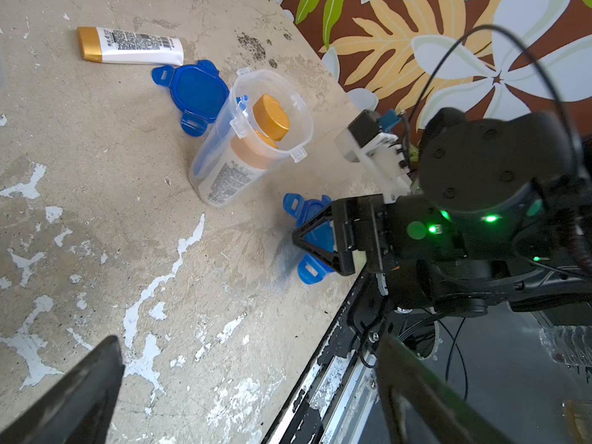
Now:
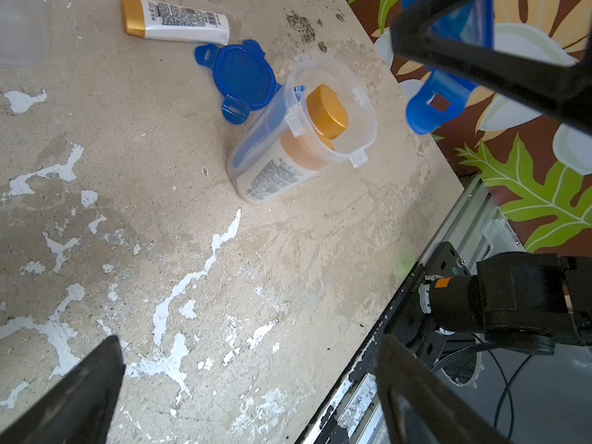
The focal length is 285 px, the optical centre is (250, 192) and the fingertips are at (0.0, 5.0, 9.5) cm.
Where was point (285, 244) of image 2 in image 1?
[249, 243]
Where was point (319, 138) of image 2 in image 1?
[262, 139]
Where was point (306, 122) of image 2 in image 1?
[248, 125]
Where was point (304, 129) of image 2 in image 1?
[246, 131]
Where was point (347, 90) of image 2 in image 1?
[287, 97]
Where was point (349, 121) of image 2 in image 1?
[291, 124]
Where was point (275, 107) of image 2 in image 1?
[223, 116]
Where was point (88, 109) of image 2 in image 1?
[49, 130]
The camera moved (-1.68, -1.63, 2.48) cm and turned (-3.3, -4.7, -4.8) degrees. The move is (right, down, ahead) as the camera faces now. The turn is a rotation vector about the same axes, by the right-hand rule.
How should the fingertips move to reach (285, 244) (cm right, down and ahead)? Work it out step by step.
Match in image 1: (249, 243)
Lens distortion: small
With the camera's turn undone = (249, 243) rotated by (3.3, 4.7, 4.8) degrees = (269, 227)
Parallax in y = 227 - 244 = -17 px
Pixels from centre = 227 - 192 = 35 px
Depth = (focal length * move down - pixels from centre * move ahead) / parallax = (285 * (-1.63) - 35 * 2.48) / (-17) = (-464.55 - 86.8) / (-17) = -551.35 / (-17) = 32.4 cm
Right of the camera: about 4.1 cm
Down from the camera: about 5.5 cm
From the fingertips = (right, down, depth) - fingertips = (4.1, 5.5, 32.4) - (0.0, 5.0, 9.5) = (4.1, 0.5, 22.9) cm
Between the fingers? no
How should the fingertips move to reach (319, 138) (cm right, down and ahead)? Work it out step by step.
Match in image 1: (262, 139)
Lens distortion: small
With the camera's turn undone = (262, 139) rotated by (3.3, 4.7, 4.8) degrees = (291, 124)
Parallax in x = 291 - 319 = -28 px
Pixels from centre = 291 - 250 = 41 px
Depth = (focal length * move right - pixels from centre * move ahead) / parallax = (285 * (-1.68) - 41 * 2.48) / (-28) = (-478.8 - 101.68) / (-28) = -580.48 / (-28) = 20.7 cm
Right of the camera: about 5.1 cm
Down from the camera: about -3.7 cm
From the fingertips = (right, down, depth) - fingertips = (5.1, -3.7, 20.7) - (0.0, 5.0, 9.5) = (5.1, -8.7, 11.2) cm
Between the fingers? no
